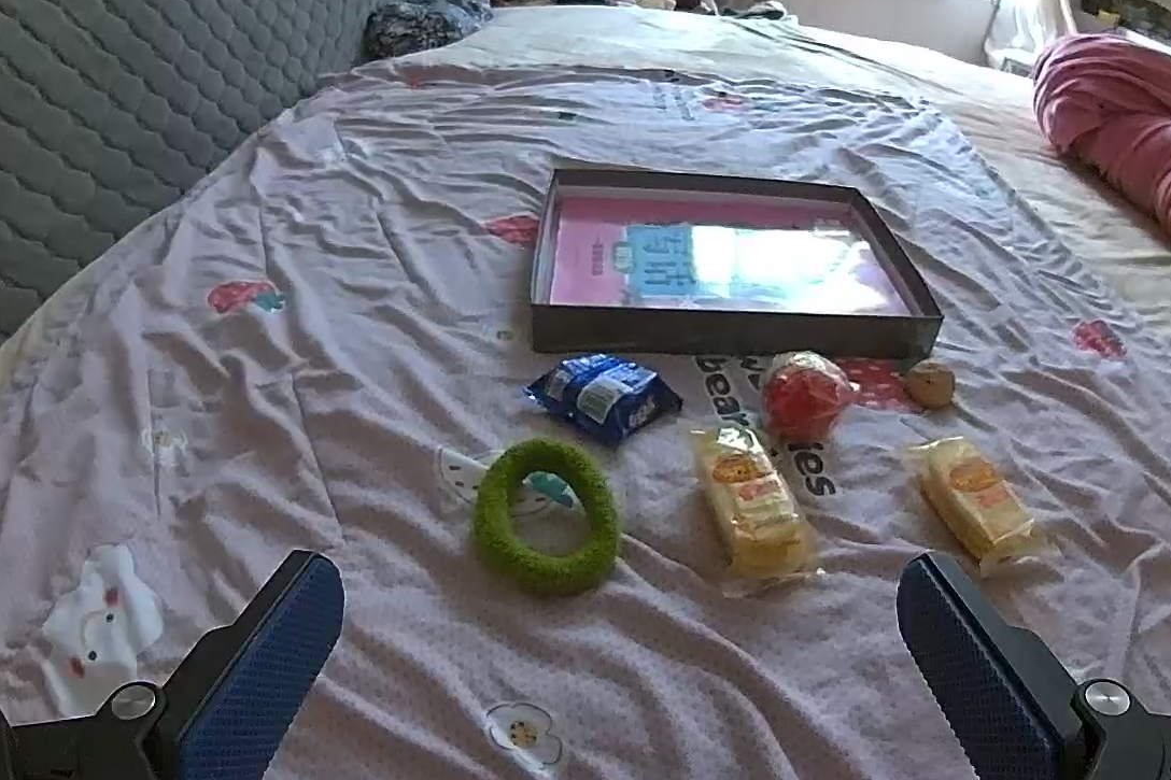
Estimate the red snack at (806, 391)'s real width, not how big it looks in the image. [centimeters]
4.7cm

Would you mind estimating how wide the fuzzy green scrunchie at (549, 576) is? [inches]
2.7in

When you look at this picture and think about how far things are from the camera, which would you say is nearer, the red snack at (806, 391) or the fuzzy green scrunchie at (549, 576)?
The fuzzy green scrunchie

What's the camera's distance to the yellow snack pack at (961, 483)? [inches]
12.6in

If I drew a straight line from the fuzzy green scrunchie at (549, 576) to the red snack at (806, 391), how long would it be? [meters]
0.175m

